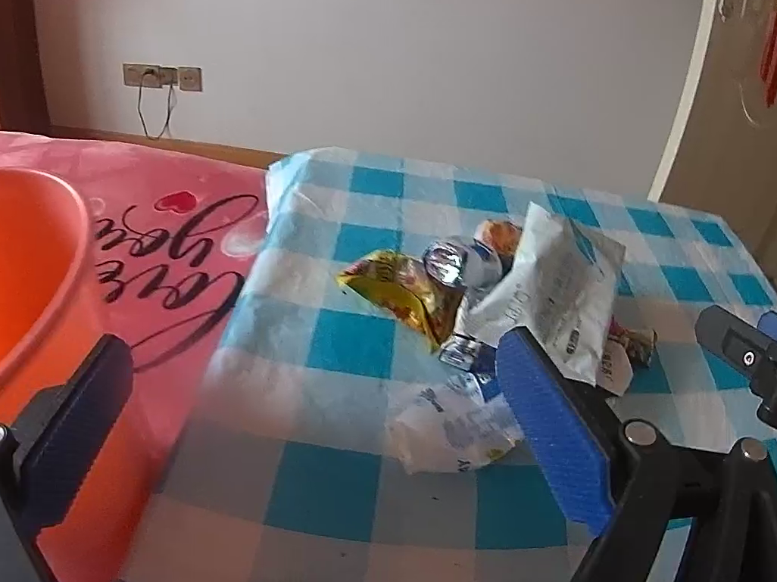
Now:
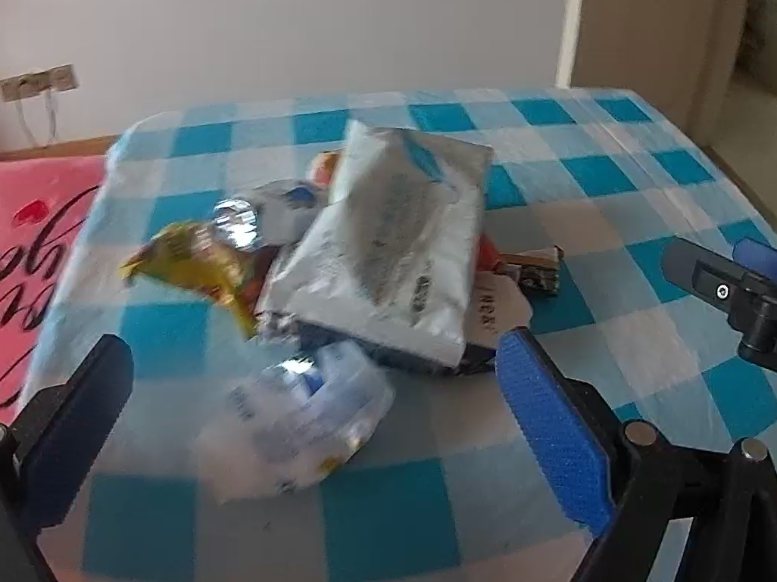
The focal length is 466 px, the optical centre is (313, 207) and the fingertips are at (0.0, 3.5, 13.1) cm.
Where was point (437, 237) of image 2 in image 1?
[587, 304]
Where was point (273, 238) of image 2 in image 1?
[469, 280]
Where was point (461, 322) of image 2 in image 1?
[596, 367]
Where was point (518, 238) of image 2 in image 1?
[627, 318]
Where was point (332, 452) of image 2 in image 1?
[497, 446]
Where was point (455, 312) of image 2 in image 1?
[593, 359]
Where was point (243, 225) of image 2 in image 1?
[452, 266]
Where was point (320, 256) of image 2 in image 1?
[510, 301]
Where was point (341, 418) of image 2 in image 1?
[505, 422]
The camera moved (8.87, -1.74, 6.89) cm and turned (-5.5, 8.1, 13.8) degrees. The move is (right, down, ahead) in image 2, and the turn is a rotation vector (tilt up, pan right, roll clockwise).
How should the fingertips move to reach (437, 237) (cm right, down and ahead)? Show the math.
Match in image 1: (587, 304)
Lens distortion: too large to triangulate
Depth ≈ 22.6 cm
Right of the camera ≈ 6.2 cm
Down from the camera ≈ 1.5 cm
Offset = (right, down, depth) - fingertips = (6.2, 1.5, 22.6) - (0.0, 3.5, 13.1) = (6.2, -2.0, 9.5) cm
Between the fingers? no
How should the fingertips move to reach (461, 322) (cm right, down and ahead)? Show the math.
Match in image 1: (596, 367)
Lens distortion: too large to triangulate
Depth ≈ 19.9 cm
Right of the camera ≈ 6.7 cm
Down from the camera ≈ 5.2 cm
Offset = (right, down, depth) - fingertips = (6.7, 5.2, 19.9) - (0.0, 3.5, 13.1) = (6.7, 1.7, 6.8) cm
Between the fingers? no
